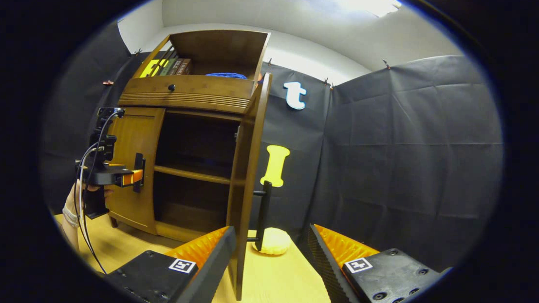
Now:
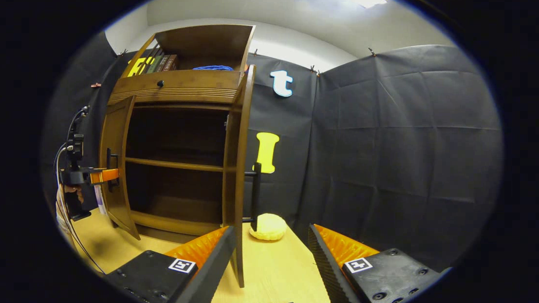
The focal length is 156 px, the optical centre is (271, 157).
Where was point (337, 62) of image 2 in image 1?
[351, 75]
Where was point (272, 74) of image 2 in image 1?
[286, 85]
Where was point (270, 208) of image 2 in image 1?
[277, 223]
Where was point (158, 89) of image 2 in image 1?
[169, 93]
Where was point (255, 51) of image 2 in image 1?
[269, 61]
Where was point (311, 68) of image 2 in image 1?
[325, 80]
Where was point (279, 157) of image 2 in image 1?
[288, 171]
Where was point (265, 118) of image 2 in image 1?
[276, 130]
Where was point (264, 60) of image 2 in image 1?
[278, 70]
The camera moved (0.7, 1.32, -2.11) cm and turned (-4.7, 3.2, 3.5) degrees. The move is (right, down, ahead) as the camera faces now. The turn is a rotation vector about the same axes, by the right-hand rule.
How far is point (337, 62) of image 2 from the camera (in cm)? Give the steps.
Same point in image 1: (351, 75)
Lens distortion: too large to triangulate
Depth by eye ≈ 131.3 cm
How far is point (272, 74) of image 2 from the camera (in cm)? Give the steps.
Same point in image 1: (286, 85)
Lens distortion: too large to triangulate
Depth by eye ≈ 105.0 cm
